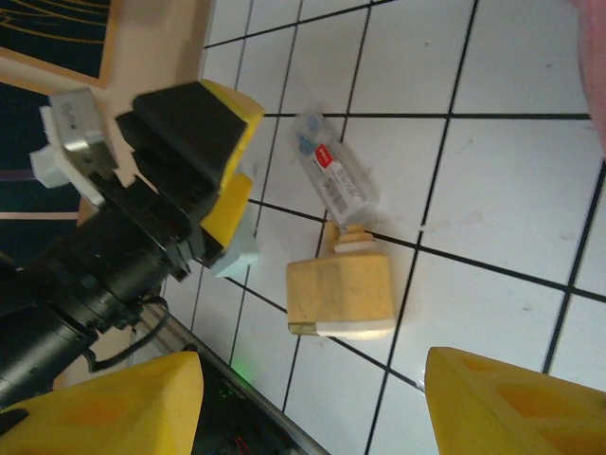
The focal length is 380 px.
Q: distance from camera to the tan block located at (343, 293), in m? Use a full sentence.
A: Seen from the camera, the tan block located at (343, 293) lies at a depth of 0.274 m.
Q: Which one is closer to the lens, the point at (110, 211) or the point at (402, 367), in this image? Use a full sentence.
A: When the point at (110, 211) and the point at (402, 367) are compared by distance to the camera, the closer is the point at (110, 211).
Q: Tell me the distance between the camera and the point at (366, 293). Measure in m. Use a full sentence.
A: From the lens, the point at (366, 293) is about 0.268 m away.
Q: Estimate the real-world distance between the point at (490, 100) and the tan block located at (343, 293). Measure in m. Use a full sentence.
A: As the crow flies, the point at (490, 100) to the tan block located at (343, 293) is 0.169 m.
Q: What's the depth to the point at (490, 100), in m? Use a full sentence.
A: Relative to the camera, the point at (490, 100) sits at a depth of 0.255 m.
